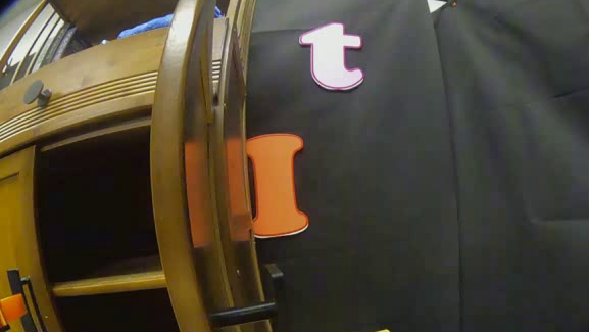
How far into the scene is the spot at pixel <556, 268>, counting from the camera? In inches, please. Reply in plain English. 22.5in or so.
Need depth of the spot at pixel <437, 209> from the camera. In inches, please. Reply in plain English. 37.4in, roughly.
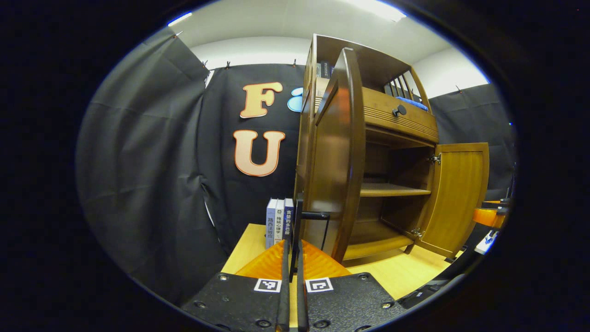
How far into the scene is the spot at pixel <283, 103>, counting from the camera? In inches, please. Reply in plain English. 10.4in or so.
Need depth of the spot at pixel <212, 214> from the camera. In inches, please. Reply in plain English. 10.3in, roughly.
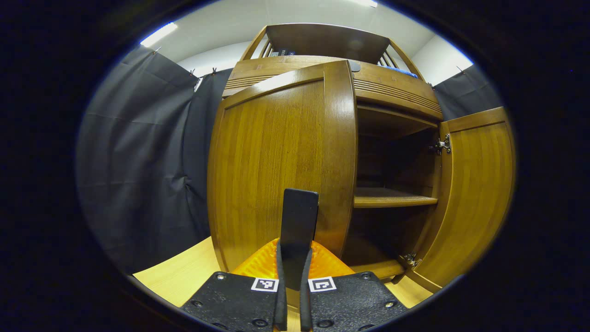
How far into the scene is the spot at pixel <172, 150>, counting from the camera? In inches, please. Reply in plain English. 28.8in or so.
Need depth of the spot at pixel <407, 147> from the camera. In inches, please. Reply in plain English. 15.9in, roughly.
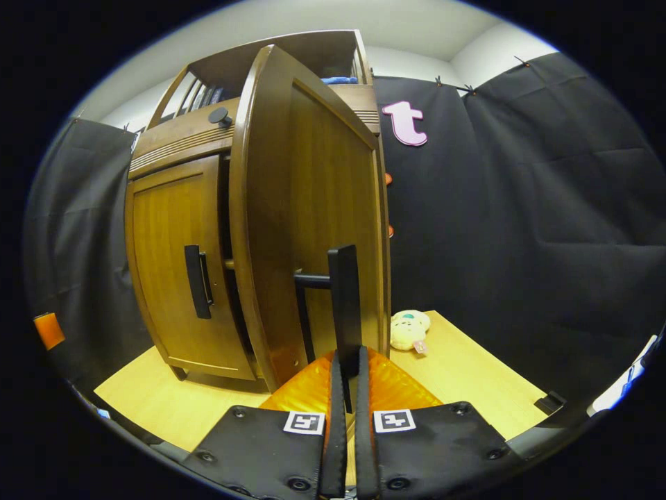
How far into the scene is the spot at pixel <182, 221>, counting from the camera? In inches, please. Reply in plain English. 13.9in or so.
Need depth of the spot at pixel <425, 160> from the camera. In inches, please. Reply in plain English. 35.0in, roughly.
